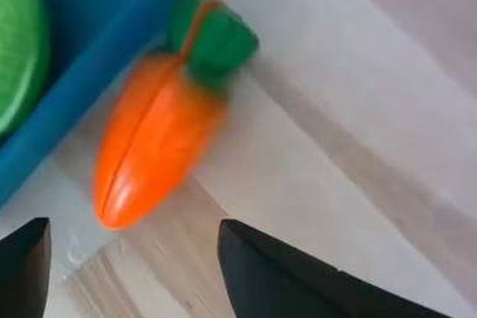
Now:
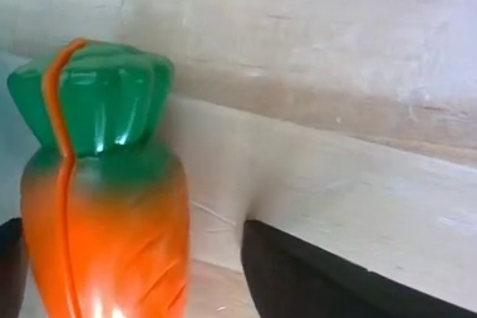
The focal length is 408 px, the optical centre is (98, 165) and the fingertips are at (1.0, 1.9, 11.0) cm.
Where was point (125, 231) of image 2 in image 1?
[180, 109]
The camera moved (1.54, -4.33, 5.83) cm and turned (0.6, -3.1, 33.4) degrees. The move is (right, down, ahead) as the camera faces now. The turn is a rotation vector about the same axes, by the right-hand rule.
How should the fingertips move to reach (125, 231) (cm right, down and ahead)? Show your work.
Match in image 1: (180, 109)
Lens distortion: small
Corrected for the turn = (180, 109) rotated by (-0.6, 3.1, -33.4) degrees = (158, 70)
Shift in y = 70 − 231 = -161 px
Pixels from centre = 70 − 165 = -95 px
Depth = (focal length × move down − pixels from centre × move ahead) / shift = (408 × (-4.33) − (-95) × 5.83) / (-161) = (-1766.64 − (-553.85)) / (-161) = -1212.79 / (-161) = 7.5 cm
Right of the camera = (x − centre x) × depth / focal length = (125 − 98) × 7.5 / 408 = 0.5 cm
Down from the camera = (y − centre y) × depth / focal length = (231 − 165) × 7.5 / 408 = 1.2 cm
From the fingertips = (right, down, depth) − fingertips = (0.5, 1.2, 7.5) − (1.0, 1.9, 11.0) = (-0.5, -0.7, -3.5) cm
Would closing now pinch that exact spot? maybe
